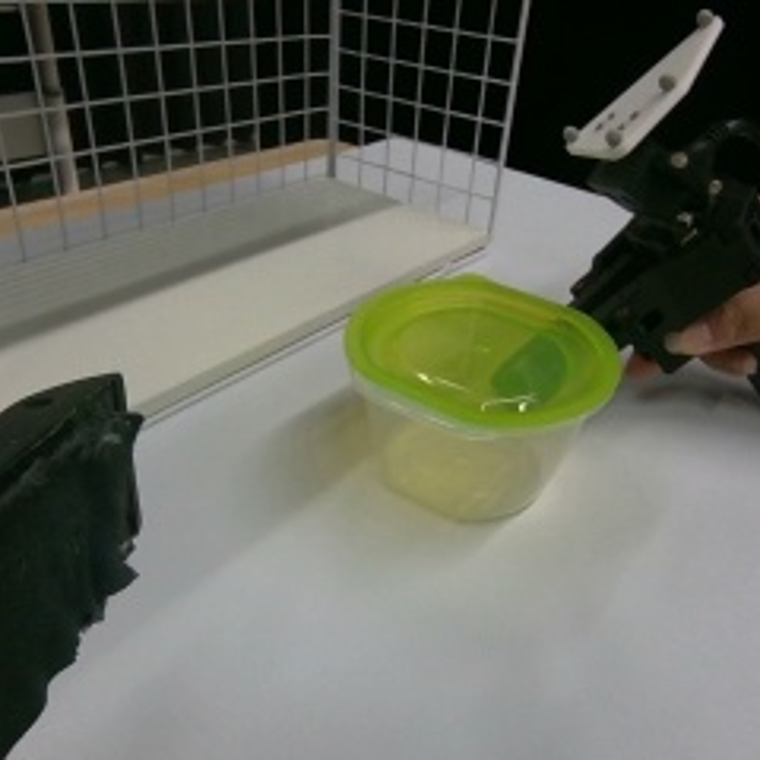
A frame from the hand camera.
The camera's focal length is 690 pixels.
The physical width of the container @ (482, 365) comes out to 3.6 inches.
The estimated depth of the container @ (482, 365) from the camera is 11.9 inches.
